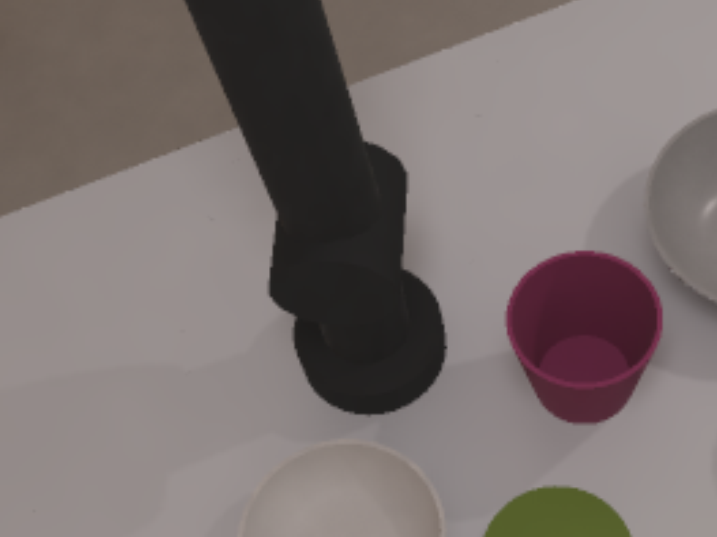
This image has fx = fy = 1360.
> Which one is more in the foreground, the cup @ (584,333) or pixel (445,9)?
The cup @ (584,333)
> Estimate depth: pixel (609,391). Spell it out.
Seven hundred thirty-nine millimetres
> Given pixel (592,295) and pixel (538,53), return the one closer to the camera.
Pixel (592,295)
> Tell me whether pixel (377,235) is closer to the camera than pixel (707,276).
Yes
